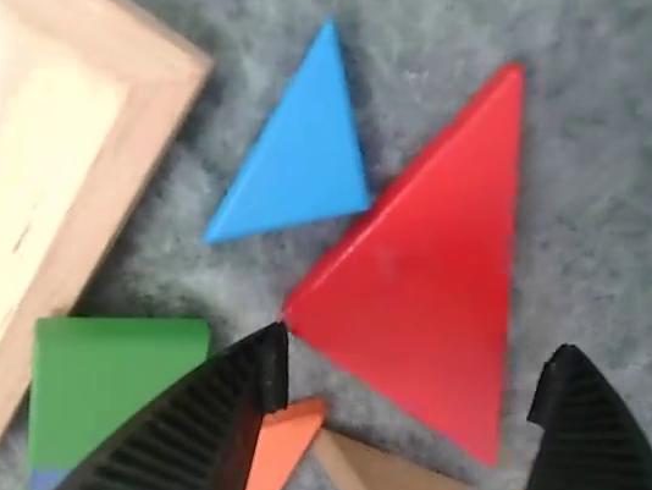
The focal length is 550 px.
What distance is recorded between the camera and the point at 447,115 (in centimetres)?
10.7

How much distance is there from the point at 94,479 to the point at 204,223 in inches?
2.08

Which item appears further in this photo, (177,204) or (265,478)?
(265,478)

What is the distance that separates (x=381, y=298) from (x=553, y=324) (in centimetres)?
4.3

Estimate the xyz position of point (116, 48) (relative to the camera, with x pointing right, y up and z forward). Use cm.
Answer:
(-3.5, 3.3, 9.1)

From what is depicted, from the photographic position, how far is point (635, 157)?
112 millimetres

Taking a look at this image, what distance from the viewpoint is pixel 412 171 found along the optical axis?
0.350ft

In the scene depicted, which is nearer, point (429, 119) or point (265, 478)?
point (429, 119)

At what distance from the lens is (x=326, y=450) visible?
13.7cm

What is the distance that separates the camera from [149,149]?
0.099 metres

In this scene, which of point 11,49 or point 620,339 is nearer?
point 11,49

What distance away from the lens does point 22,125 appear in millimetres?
104

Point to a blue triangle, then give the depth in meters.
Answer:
(292, 158), 0.101 meters

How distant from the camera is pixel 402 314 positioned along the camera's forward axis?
116 mm

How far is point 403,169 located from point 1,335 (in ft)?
0.294

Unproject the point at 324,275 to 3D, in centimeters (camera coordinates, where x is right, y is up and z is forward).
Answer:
(0.0, -0.6, 11.2)

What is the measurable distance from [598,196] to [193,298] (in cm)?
8.8

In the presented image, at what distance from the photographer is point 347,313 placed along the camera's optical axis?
0.380 ft
